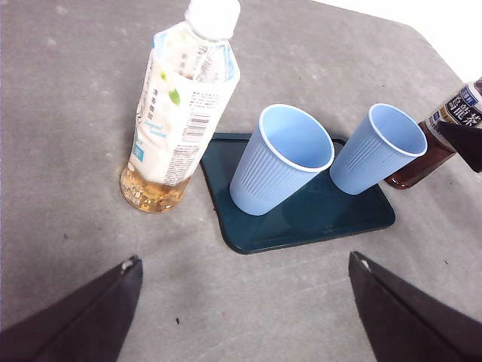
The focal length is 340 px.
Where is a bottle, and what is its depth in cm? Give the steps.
Location: (191, 79)
Edge pixels: (141, 94), (221, 113)
Size in pixels = √((221 - 141)² + (113 - 94)²) = 82 px
Physical size ≈ 6.1 cm
Depth = focal length × physical size / size in pixels = 340 × 6.1 / 82 = 25.3 cm
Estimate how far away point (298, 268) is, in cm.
39.4
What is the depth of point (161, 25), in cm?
54.8
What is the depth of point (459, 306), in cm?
46.1
